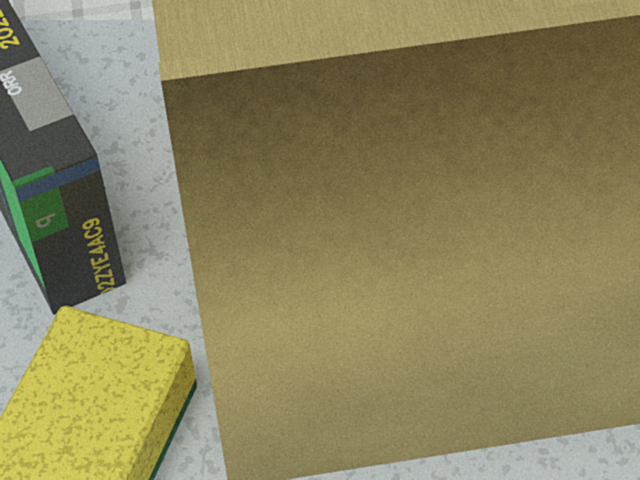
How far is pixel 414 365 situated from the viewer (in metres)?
0.57

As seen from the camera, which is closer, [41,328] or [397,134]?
[397,134]

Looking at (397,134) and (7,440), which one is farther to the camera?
(7,440)

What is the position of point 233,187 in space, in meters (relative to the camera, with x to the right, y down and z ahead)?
(-0.027, -0.017, 0.469)

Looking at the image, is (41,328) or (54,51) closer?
(41,328)

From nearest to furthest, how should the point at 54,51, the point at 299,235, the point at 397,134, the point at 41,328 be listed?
1. the point at 397,134
2. the point at 299,235
3. the point at 41,328
4. the point at 54,51

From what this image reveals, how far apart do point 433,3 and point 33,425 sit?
0.26 metres

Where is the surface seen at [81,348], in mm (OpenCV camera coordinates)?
(-100, 45, 623)

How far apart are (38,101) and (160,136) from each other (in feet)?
0.39

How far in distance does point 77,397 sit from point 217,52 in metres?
0.22

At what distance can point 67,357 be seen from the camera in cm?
62.1

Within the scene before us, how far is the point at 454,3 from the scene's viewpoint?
443mm

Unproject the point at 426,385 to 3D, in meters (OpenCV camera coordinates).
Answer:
(0.042, 0.057, 0.581)

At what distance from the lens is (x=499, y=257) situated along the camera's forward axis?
52.2cm

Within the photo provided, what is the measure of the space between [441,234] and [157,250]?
226 millimetres

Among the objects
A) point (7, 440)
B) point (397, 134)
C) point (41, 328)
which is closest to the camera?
point (397, 134)

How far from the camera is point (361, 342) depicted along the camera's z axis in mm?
550

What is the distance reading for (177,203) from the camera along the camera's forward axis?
71.5 centimetres

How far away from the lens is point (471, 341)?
56.1cm

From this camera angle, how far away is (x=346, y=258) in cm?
50.8

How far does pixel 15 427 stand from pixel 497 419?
0.20 metres

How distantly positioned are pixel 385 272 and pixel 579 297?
8.0cm

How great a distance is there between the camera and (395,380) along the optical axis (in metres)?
0.57
